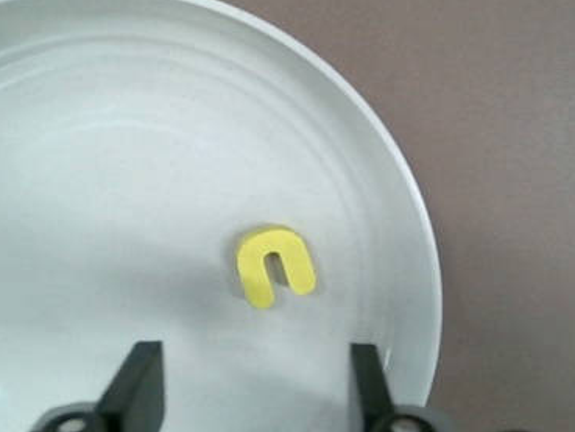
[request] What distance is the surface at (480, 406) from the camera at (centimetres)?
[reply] 22.3 centimetres
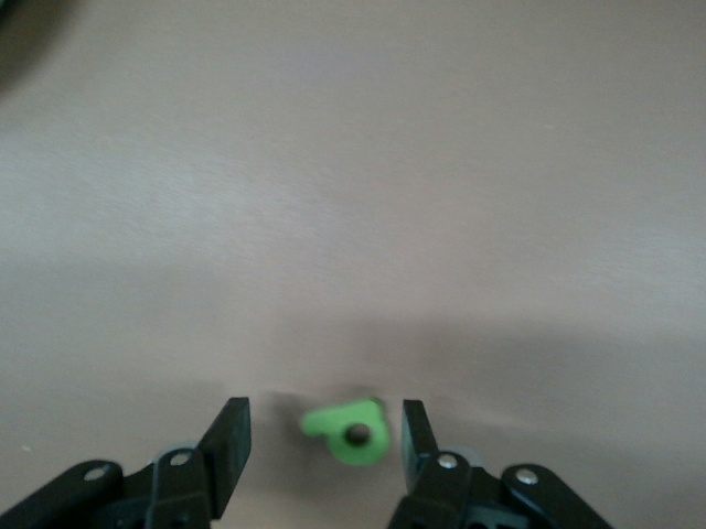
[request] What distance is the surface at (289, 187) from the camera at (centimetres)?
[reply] 18.1 centimetres
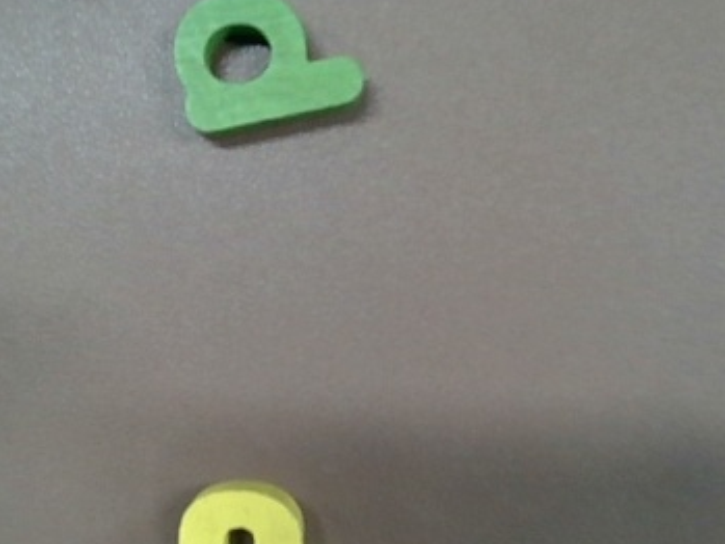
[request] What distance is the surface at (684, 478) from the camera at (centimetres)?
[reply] 15.1 centimetres
